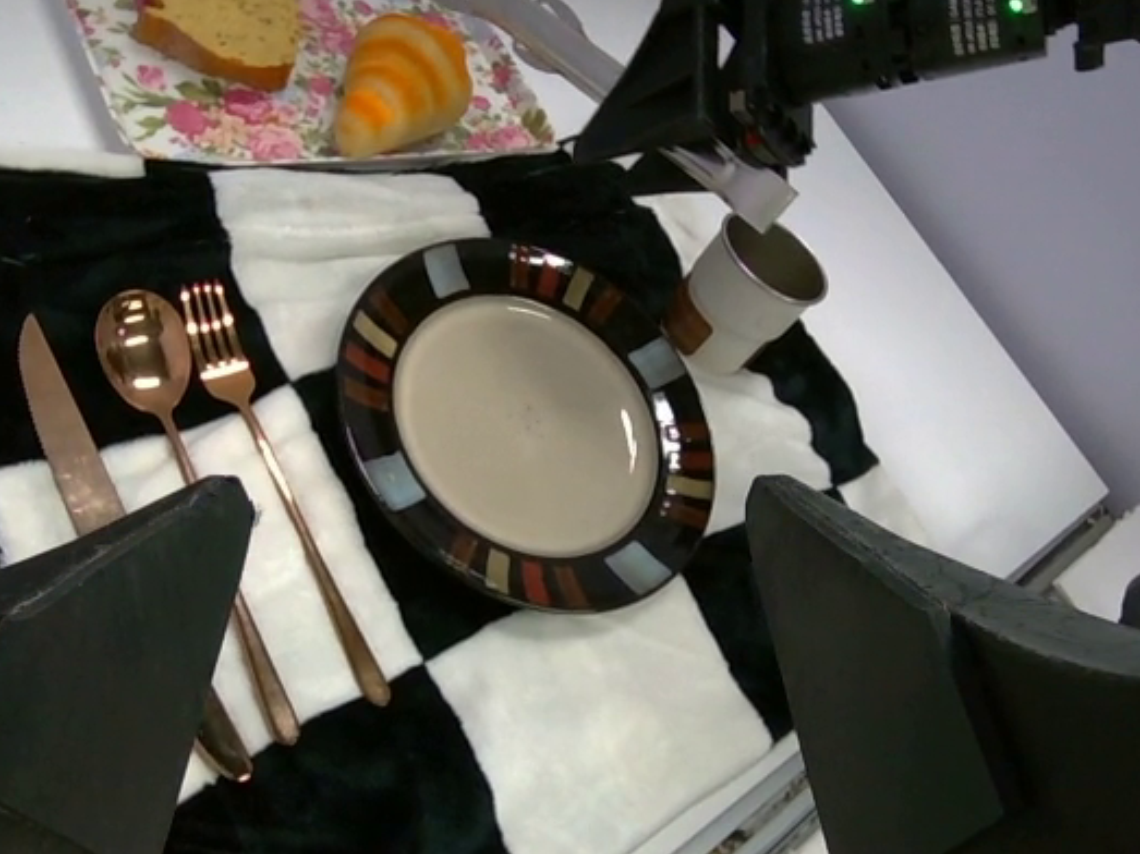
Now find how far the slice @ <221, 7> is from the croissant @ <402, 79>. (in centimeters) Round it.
Best guess: 11 centimeters.
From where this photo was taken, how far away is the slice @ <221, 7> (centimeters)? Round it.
Around 50 centimeters.
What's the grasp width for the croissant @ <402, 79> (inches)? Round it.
Best guess: 3 inches.
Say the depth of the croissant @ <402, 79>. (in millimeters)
509 millimeters, roughly.
